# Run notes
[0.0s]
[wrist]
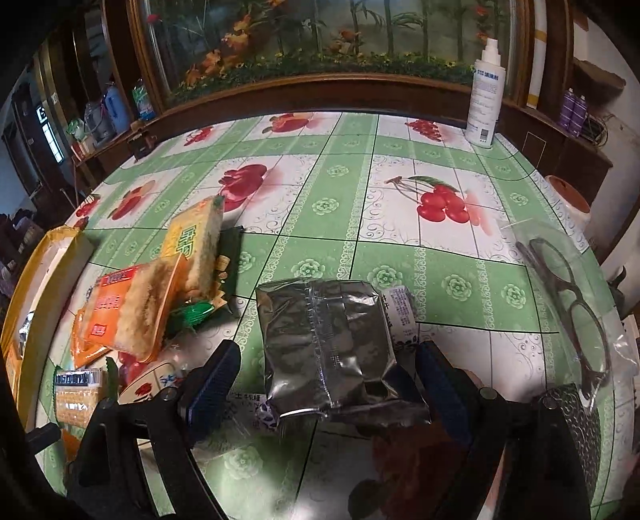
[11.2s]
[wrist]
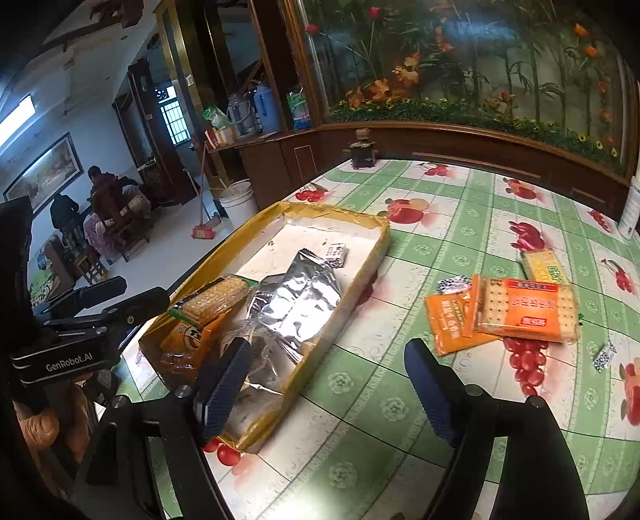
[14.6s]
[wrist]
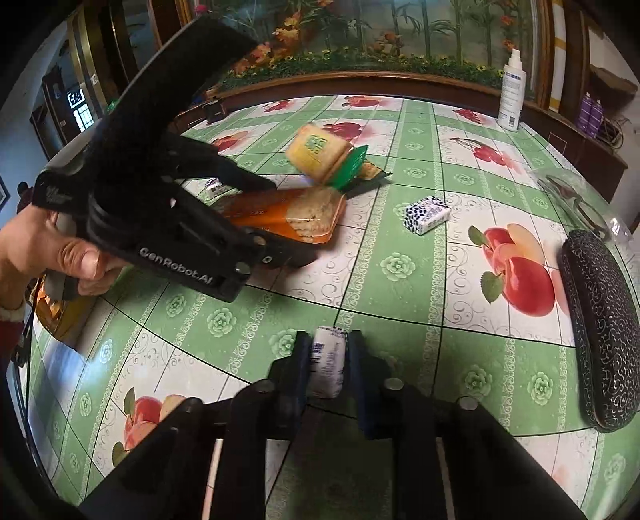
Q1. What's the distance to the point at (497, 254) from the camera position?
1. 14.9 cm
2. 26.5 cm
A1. 1

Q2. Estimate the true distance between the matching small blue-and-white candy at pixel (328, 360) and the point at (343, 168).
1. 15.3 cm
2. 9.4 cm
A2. 1

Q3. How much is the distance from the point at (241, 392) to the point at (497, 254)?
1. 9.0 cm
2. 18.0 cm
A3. 2

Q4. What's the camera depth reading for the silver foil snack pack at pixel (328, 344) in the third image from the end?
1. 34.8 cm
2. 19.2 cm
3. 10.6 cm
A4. 3

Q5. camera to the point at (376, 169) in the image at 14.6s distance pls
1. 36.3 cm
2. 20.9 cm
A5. 2

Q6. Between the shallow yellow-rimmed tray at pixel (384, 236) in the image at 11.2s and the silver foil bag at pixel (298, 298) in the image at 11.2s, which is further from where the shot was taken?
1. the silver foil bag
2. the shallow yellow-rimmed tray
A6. 2

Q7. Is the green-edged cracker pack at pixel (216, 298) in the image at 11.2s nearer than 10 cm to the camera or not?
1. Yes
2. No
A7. 2

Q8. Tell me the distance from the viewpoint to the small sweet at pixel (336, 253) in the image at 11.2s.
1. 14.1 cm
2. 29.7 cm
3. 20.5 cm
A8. 2

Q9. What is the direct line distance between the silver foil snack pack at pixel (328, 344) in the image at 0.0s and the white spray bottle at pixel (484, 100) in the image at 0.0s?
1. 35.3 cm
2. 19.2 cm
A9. 1

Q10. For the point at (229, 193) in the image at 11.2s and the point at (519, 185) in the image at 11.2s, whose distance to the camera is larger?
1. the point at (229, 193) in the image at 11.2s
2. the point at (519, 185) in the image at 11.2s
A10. 1

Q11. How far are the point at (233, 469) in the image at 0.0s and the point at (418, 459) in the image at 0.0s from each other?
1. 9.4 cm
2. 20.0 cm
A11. 1

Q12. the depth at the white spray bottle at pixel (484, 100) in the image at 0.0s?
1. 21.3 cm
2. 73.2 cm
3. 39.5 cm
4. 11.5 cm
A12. 1

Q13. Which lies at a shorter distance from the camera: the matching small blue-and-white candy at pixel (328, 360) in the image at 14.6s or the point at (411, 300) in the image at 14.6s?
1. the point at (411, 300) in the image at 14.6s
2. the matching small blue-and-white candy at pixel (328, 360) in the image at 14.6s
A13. 2

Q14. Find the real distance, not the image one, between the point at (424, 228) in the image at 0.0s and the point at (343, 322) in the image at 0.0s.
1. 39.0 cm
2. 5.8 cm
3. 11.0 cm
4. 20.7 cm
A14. 3

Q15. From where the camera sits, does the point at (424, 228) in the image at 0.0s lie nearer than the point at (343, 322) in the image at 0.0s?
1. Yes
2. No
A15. 2

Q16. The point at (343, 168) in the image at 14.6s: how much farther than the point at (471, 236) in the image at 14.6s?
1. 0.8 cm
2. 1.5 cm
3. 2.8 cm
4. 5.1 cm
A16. 3

